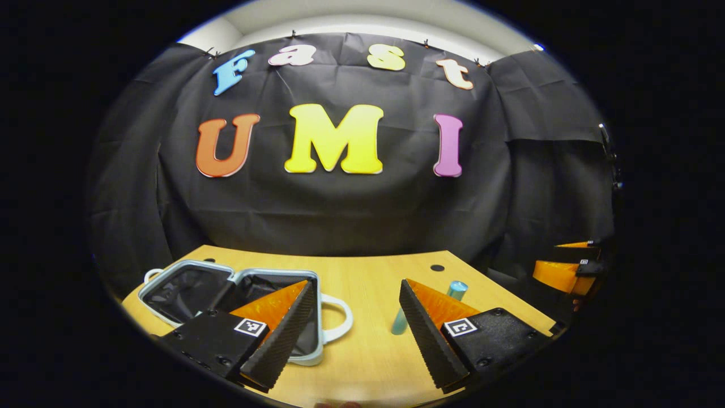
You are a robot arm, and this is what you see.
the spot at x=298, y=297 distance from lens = 108 millimetres
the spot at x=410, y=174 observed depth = 637 millimetres
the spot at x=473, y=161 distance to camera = 673 millimetres
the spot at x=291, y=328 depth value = 78 millimetres
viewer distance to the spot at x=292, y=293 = 115 millimetres
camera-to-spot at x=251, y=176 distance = 579 millimetres
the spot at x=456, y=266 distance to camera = 563 millimetres
